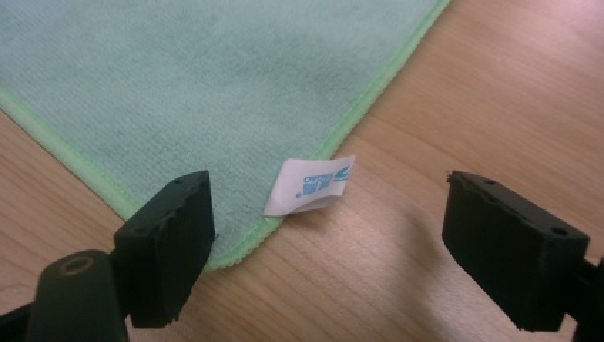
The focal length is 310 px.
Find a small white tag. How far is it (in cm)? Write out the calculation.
Position in the image: (309, 185)
Edge pixels: (273, 188), (345, 185)
Span in the image = √((345 - 273)² + (188 - 185)²) = 72 px
Real span ≈ 2.7 cm
Distance = focal length · real span / span in the image = 310 · 2.7 / 72 = 11.6 cm
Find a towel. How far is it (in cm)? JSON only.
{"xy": [160, 89], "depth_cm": 13.8}
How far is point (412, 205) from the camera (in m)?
0.12
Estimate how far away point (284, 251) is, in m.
0.11
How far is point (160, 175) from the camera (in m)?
0.12
